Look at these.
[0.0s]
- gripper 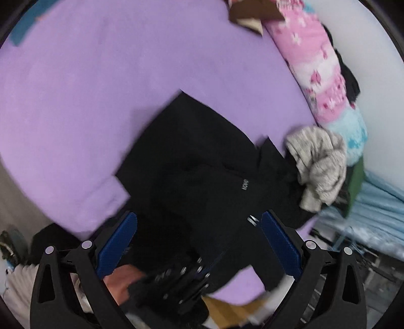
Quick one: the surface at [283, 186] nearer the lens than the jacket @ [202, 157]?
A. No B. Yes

A. No

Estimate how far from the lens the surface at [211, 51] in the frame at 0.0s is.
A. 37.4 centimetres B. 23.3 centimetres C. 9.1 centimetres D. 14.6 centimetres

A. 37.4 centimetres

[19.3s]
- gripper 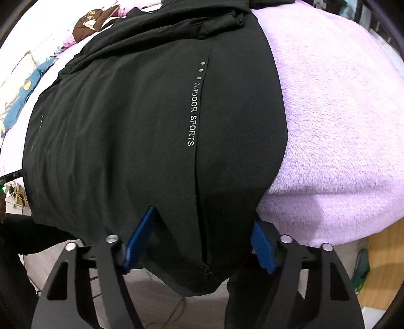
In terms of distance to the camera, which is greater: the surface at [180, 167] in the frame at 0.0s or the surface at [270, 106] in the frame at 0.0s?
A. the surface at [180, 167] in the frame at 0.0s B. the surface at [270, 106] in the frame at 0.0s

B. the surface at [270, 106] in the frame at 0.0s

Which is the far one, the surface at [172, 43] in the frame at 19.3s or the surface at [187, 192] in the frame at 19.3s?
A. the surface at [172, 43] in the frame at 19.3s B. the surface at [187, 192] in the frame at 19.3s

A. the surface at [172, 43] in the frame at 19.3s

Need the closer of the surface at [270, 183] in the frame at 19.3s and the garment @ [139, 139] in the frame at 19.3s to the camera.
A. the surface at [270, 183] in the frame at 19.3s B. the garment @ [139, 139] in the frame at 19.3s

A. the surface at [270, 183] in the frame at 19.3s

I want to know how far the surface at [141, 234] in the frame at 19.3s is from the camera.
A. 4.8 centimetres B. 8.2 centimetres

B. 8.2 centimetres

